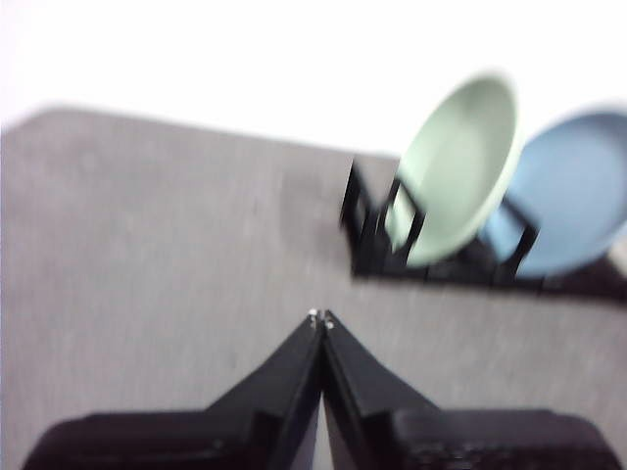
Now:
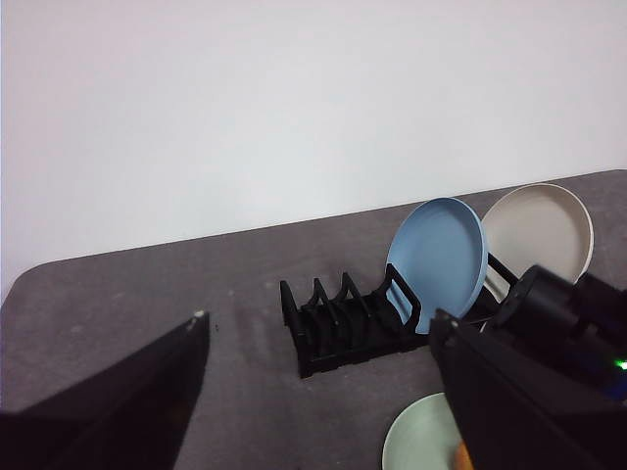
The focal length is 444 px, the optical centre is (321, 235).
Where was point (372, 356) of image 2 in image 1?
[450, 288]
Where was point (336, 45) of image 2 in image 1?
out of view
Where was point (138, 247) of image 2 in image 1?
[186, 125]
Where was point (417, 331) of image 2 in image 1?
[517, 275]
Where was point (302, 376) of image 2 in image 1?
[353, 282]
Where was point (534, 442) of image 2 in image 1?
on the gripper
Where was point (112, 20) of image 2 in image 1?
out of view
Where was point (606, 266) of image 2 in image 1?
out of view
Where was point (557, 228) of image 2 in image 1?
out of view
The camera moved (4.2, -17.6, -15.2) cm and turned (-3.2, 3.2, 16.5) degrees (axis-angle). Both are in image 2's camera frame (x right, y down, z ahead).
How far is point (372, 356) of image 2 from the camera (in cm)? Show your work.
Match in image 1: (450, 288)
Lens distortion: small
Corrected for the turn = (450, 288) rotated by (3.2, -3.2, -16.5) degrees = (430, 228)
Parallax in y = 228 - 356 = -128 px
Pixels from centre = 228 - 235 = -7 px
Depth = (focal length * move down - pixels from centre * move ahead) / parallax = (444 * (-17.6) - (-7) * (-15.2)) / (-128) = (-7814.4 - 106.4) / (-128) = -7920.8 / (-128) = 61.9 cm
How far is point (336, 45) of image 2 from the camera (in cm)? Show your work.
Match in image 1: out of view, so can't triangulate
Estimated depth ≈ 79.7 cm
